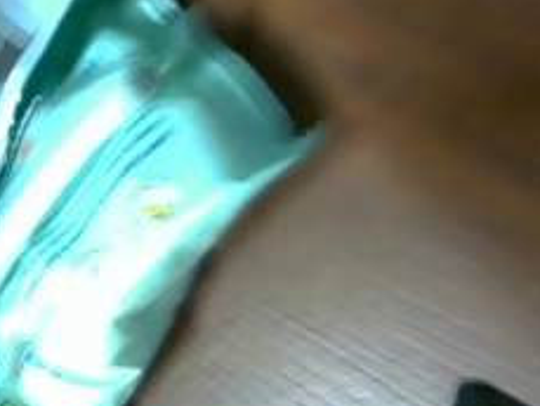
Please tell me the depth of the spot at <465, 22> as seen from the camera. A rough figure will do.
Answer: ~6 in
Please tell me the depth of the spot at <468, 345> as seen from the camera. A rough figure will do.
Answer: ~6 in
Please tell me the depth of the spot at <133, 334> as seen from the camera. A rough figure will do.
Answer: ~7 in
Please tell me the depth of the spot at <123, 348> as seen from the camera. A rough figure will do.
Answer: ~7 in
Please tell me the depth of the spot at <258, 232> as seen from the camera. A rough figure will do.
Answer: ~7 in
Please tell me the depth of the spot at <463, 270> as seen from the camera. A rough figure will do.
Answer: ~6 in
